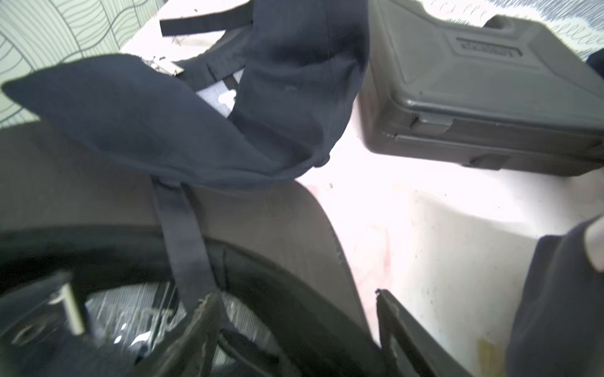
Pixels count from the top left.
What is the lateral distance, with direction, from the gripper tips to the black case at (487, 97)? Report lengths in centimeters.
14.8 cm right.
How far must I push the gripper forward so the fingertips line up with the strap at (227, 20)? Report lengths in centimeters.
Something like 19.2 cm.
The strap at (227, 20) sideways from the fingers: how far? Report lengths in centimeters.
Roughly 6.9 cm left.
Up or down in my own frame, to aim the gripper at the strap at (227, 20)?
It's up.
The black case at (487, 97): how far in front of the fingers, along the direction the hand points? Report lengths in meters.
0.113 m along the approach axis.
